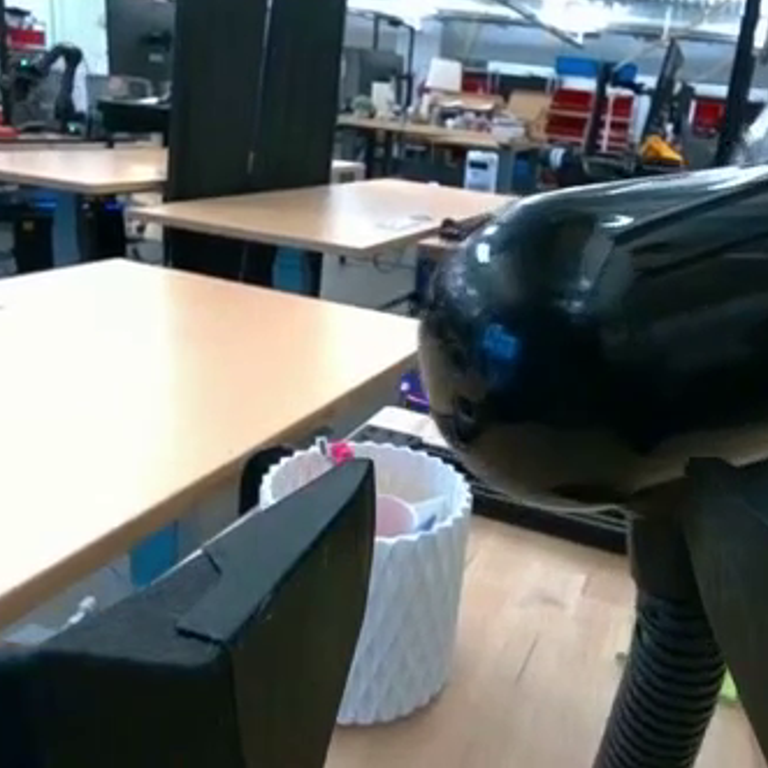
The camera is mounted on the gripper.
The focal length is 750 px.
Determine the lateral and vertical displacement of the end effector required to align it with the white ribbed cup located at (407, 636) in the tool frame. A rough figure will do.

Left 4 centimeters, down 21 centimeters

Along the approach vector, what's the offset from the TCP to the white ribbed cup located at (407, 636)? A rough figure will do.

22 centimeters

